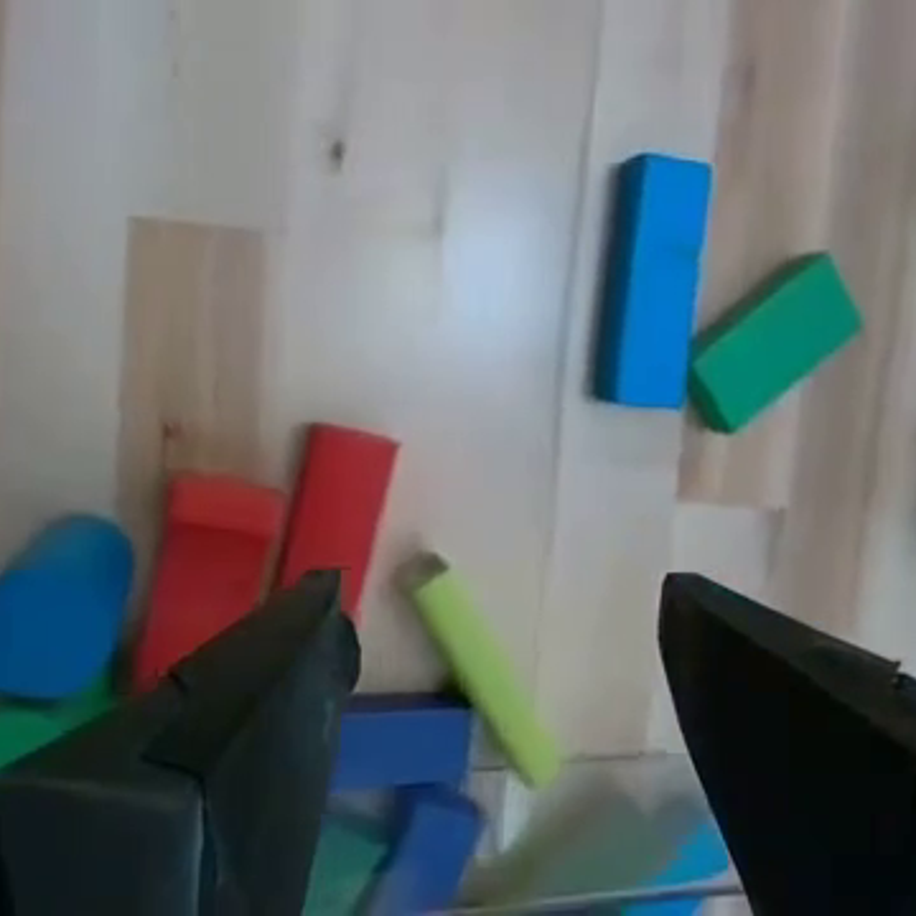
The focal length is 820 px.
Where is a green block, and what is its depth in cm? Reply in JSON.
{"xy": [777, 342], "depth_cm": 26.1}
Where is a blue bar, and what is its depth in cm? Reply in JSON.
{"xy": [652, 248], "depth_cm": 24.6}
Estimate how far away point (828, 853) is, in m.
0.071
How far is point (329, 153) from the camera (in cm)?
23.4
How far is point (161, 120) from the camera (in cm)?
22.2
